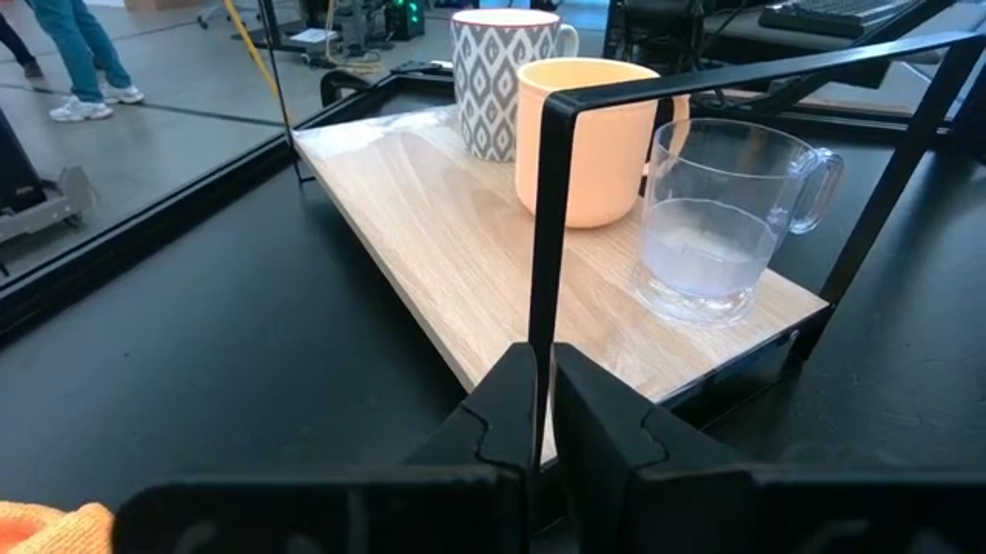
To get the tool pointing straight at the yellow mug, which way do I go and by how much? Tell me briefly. Correction is 5.5 centimetres right and 4.0 centimetres up.
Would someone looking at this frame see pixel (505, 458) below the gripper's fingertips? Yes.
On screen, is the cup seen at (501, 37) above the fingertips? Yes.
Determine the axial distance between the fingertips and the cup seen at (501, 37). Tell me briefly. Approximately 29.8 centimetres.
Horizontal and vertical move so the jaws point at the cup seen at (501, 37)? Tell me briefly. Approximately 0.8 centimetres left and 9.9 centimetres up.
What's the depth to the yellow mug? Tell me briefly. I'd say 28.2 centimetres.
